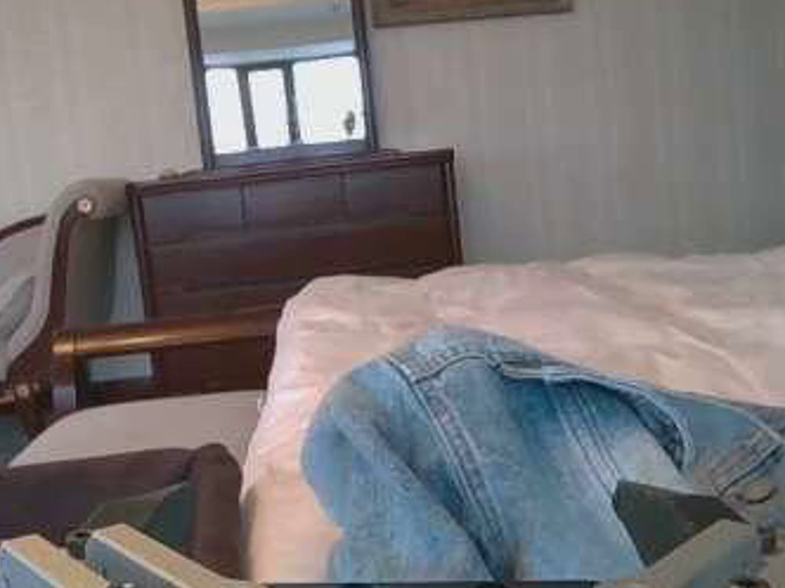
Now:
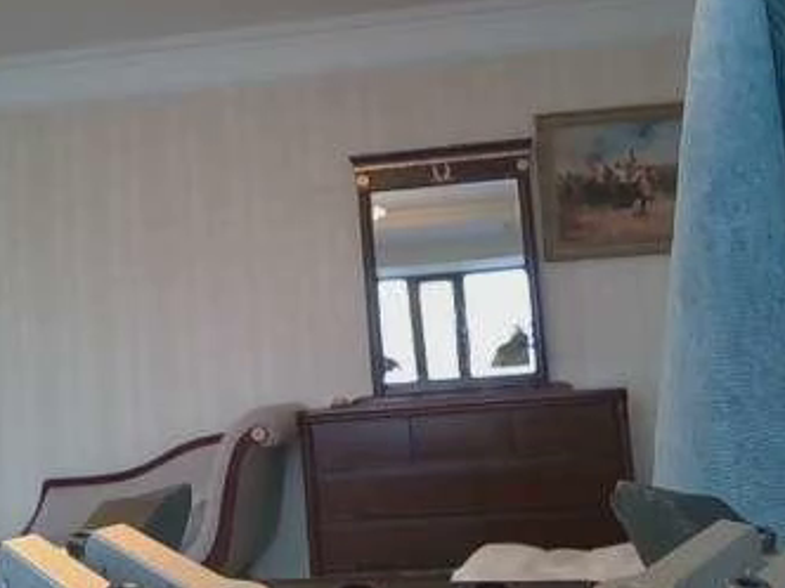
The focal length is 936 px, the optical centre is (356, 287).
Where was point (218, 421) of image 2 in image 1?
[41, 199]
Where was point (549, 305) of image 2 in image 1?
[378, 72]
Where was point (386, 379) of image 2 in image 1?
[216, 150]
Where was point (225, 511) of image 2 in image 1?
[56, 287]
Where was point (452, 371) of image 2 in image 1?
[283, 142]
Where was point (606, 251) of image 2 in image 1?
[433, 16]
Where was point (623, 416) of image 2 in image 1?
[450, 174]
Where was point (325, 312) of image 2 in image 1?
[148, 85]
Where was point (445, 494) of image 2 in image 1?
[279, 260]
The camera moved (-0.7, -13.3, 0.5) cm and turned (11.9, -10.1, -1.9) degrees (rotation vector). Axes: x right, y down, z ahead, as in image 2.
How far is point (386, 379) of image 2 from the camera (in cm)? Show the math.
In image 1: (216, 150)
Lens distortion: small
With the camera's turn undone = (216, 150) rotated by (-11.9, 10.1, 1.9) degrees = (384, 345)
Shift in y = 345 − 379 = -34 px
Pixels from centre = 345 − 287 = 58 px
Depth = (focal length × move down − pixels from centre × move ahead) ÷ shift = (936 × (-13.3) − 58 × 0.5) ÷ (-34) = (-12448.8 − 29) ÷ (-34) = -12477.8 ÷ (-34) = 367.0 cm
